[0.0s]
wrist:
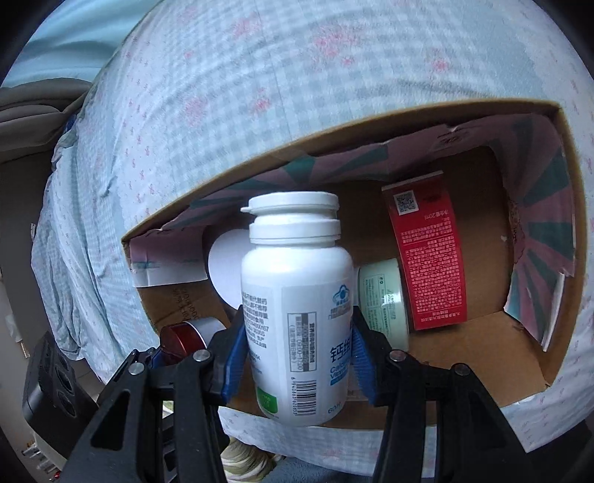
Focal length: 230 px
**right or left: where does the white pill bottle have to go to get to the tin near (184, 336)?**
left

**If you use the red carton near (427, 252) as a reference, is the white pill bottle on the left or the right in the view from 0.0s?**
left

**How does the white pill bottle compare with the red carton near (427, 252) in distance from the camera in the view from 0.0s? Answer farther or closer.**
closer

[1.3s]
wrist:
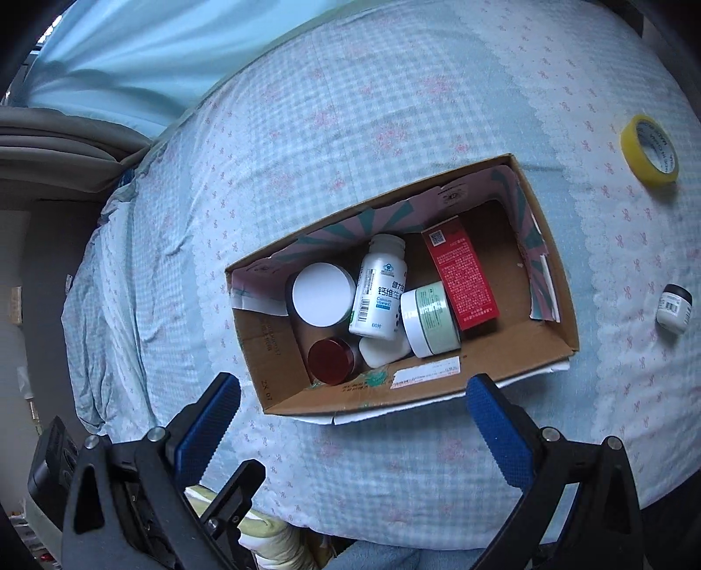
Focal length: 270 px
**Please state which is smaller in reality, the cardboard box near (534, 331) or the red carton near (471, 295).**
red carton

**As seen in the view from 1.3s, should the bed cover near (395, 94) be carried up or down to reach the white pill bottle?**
down

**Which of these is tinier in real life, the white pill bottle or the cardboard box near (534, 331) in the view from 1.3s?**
white pill bottle

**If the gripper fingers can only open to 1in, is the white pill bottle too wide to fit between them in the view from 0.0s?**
Yes

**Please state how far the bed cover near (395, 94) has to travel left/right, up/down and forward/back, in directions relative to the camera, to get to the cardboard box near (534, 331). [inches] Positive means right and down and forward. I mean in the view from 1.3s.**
+4.3, +11.9, -2.9

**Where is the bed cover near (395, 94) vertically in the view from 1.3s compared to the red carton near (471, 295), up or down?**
up

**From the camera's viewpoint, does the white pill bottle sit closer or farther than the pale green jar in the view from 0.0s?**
closer

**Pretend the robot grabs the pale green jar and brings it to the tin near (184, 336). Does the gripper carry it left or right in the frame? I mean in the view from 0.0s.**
left

